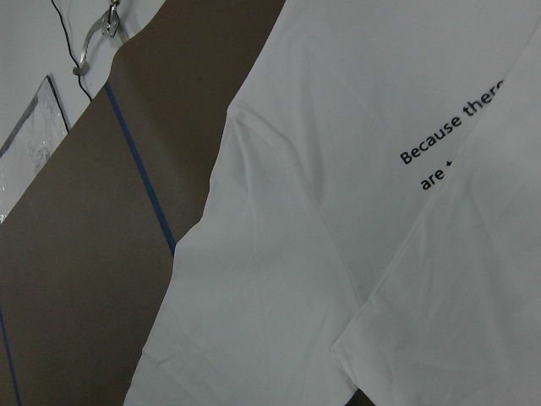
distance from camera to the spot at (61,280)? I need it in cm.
That's 52.6 centimetres.
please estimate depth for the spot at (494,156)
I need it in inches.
Its depth is about 9.9 inches.
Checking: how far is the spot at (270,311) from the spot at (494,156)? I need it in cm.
About 20.9 centimetres.
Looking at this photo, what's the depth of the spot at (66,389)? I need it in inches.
Roughly 19.9 inches from the viewpoint.
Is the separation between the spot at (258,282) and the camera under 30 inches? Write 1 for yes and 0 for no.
1
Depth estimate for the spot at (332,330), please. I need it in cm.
The camera is 30.6 centimetres from the spot at (332,330).
